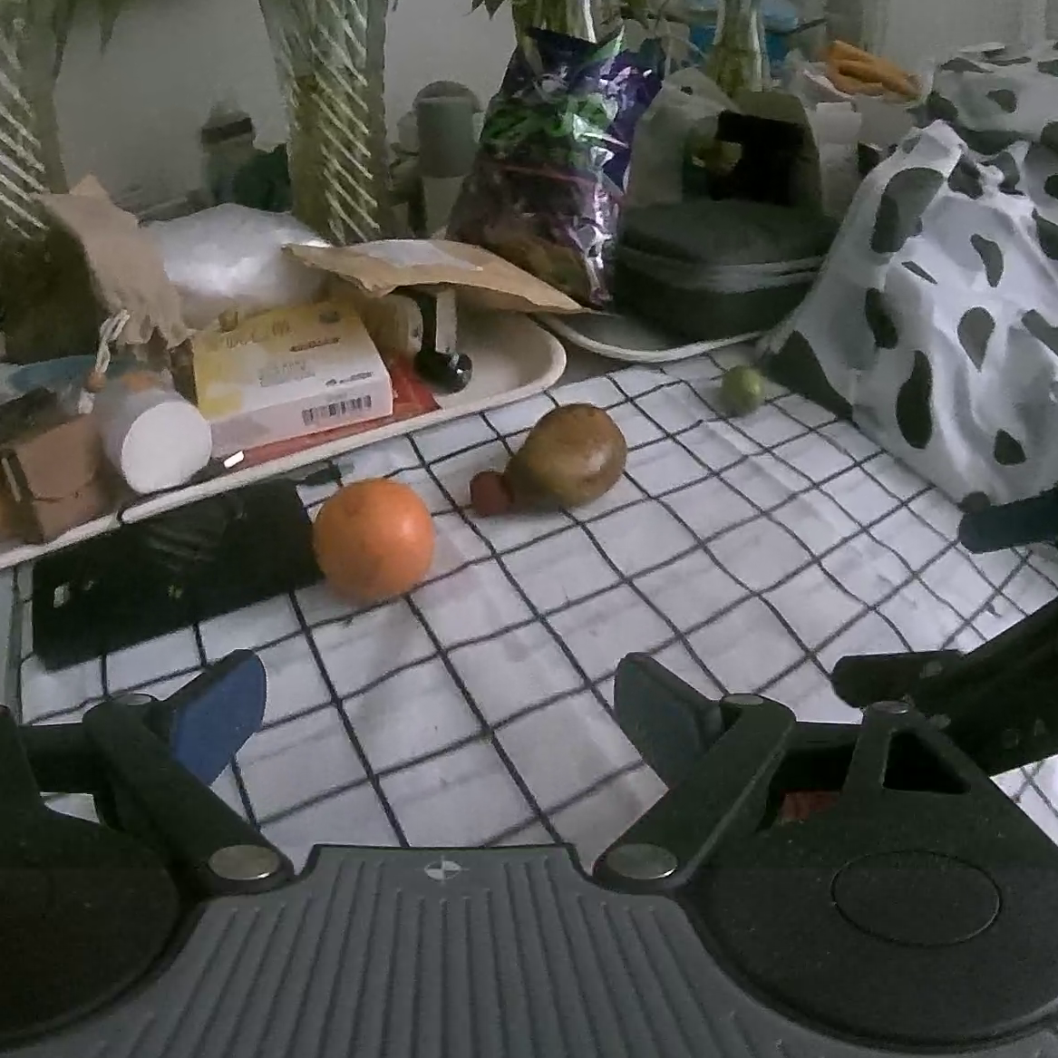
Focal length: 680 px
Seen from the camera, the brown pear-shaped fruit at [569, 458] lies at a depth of 12.5 inches.
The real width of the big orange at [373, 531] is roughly 2.0 inches.
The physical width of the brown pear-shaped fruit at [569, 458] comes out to 1.6 inches.
